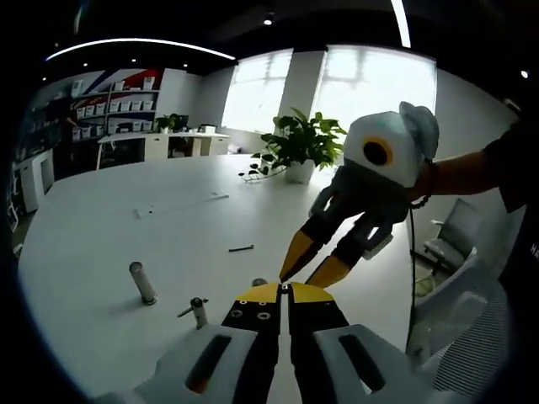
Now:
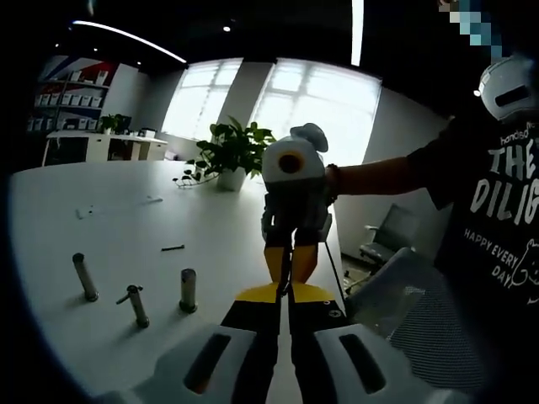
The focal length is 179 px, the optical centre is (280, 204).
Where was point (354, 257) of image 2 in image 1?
[419, 254]
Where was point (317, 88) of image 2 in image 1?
[374, 74]
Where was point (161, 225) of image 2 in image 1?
[228, 223]
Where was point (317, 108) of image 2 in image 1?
[376, 95]
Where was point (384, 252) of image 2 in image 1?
[446, 249]
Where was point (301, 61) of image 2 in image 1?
[352, 46]
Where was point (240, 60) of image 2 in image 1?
[290, 51]
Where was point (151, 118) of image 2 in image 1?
[209, 114]
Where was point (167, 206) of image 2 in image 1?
[233, 203]
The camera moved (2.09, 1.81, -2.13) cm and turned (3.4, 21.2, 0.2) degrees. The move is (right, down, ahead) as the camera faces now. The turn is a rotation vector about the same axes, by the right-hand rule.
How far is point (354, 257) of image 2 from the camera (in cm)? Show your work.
Match in image 1: (419, 254)
Lens distortion: too large to triangulate
Estimated depth ≈ 237.0 cm
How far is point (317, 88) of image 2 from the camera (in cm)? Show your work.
Match in image 1: (374, 74)
Lens distortion: too large to triangulate
Estimated depth ≈ 229.0 cm
